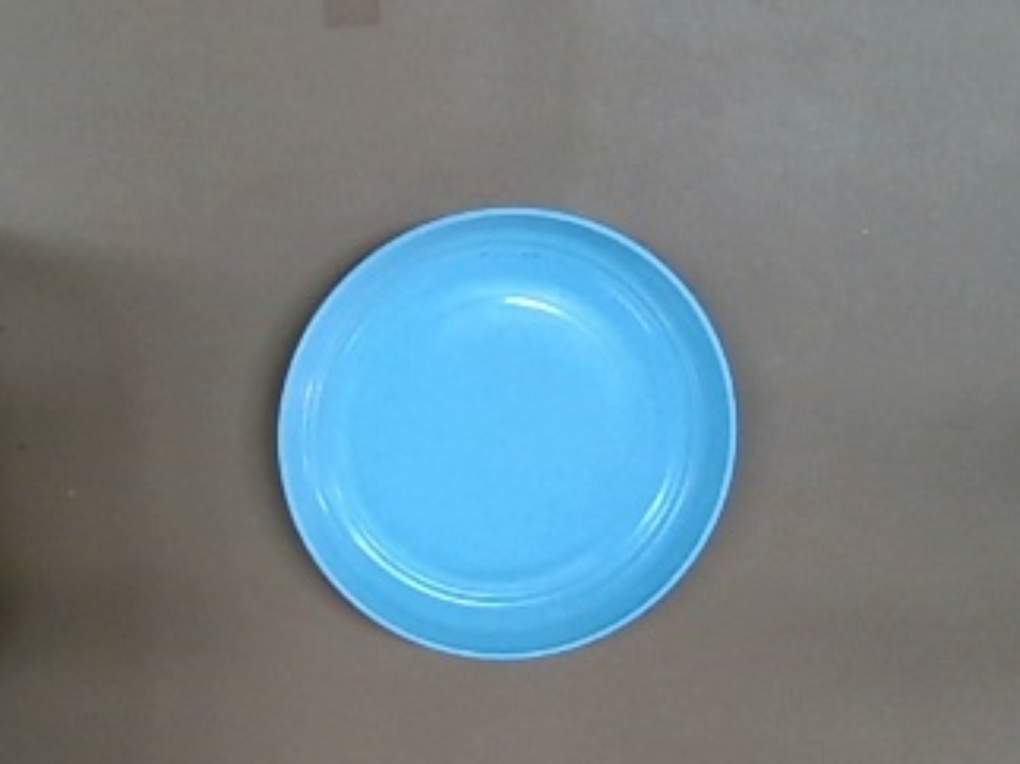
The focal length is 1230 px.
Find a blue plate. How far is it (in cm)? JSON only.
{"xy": [503, 421], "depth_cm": 54.4}
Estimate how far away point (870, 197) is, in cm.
53.7
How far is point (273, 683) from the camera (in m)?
0.571
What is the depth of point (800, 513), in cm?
56.4
